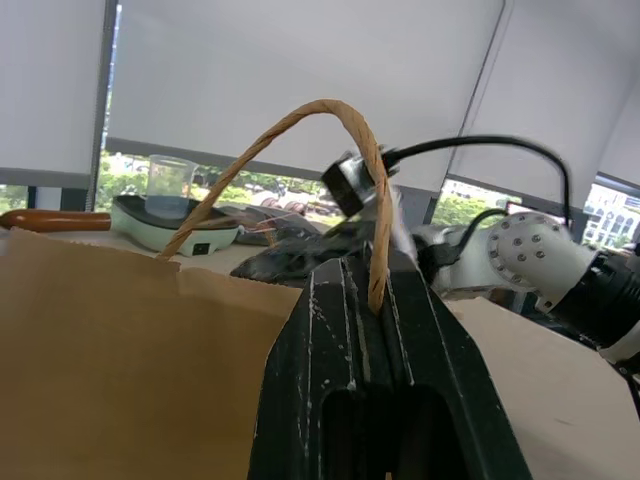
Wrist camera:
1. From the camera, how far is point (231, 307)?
4.9 in
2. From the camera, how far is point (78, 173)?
29.7 in
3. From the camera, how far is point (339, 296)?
2.7 in
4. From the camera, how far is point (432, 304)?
2.7 in
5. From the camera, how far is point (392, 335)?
2.5 in
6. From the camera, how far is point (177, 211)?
24.7 in
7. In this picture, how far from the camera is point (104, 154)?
31.9 in
